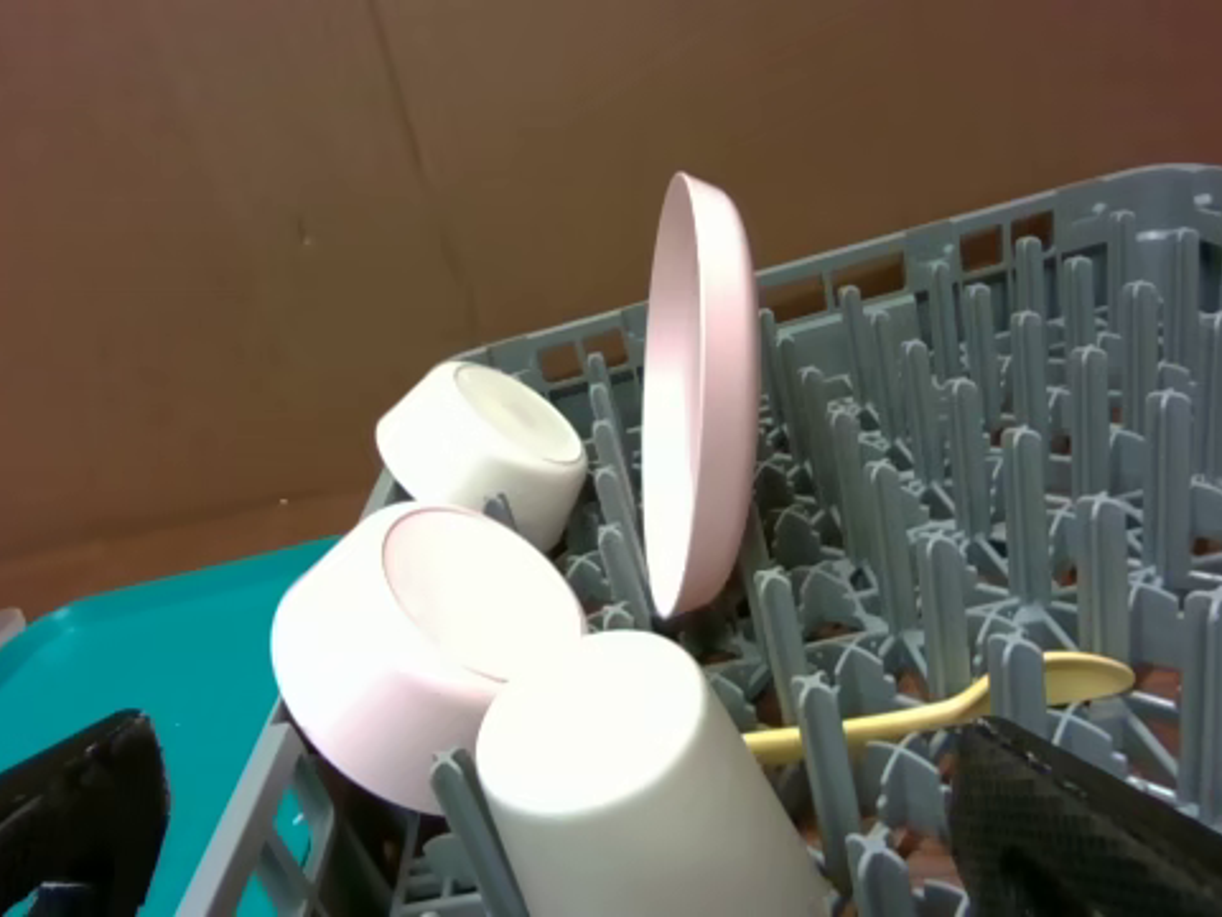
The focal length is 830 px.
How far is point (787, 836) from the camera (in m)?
0.207
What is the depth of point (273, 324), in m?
0.639
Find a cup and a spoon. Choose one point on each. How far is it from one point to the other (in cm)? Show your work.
Cup: at (428, 610), depth ≈ 27.5 cm
Spoon: at (1085, 676), depth ≈ 27.9 cm
Difference in the image plane ≈ 22.4 cm
Depth difference = 27.9 − 27.5 = 0.4 cm
Straight-line distance = √(difference in the image plane² + depth difference²) = √(22.4² + 0.4²) = 22.4 cm
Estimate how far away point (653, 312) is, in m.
0.433
